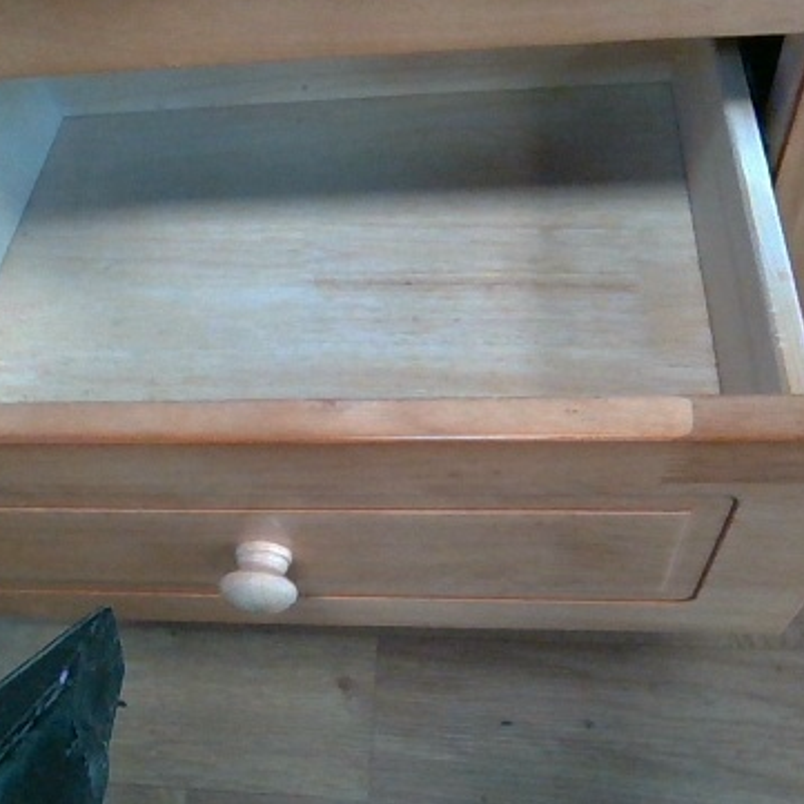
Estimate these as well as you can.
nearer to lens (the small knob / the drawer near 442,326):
The small knob.
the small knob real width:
2.0 centimeters.
